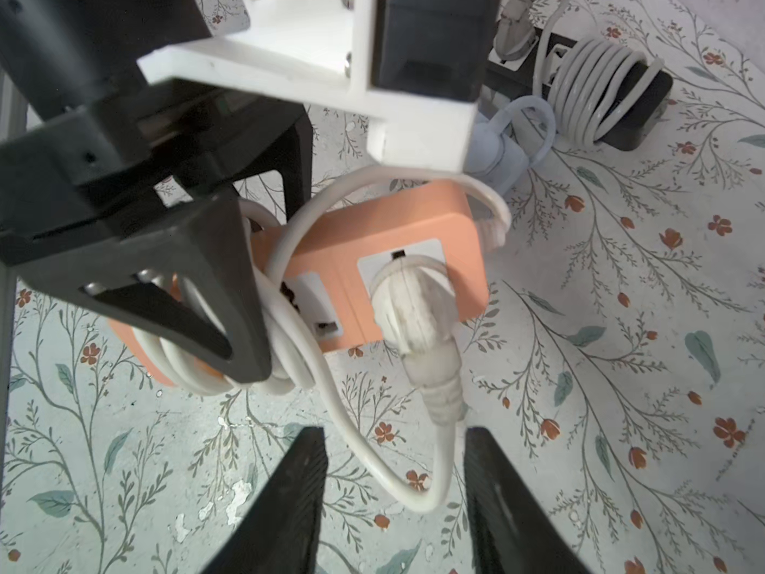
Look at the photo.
The planar move that aligns the end effector with the plug located at (515, 32) is 3.9 inches right and 3.9 inches up.
To be level with the plug located at (515, 32), the gripper must still advance 11.3 inches.
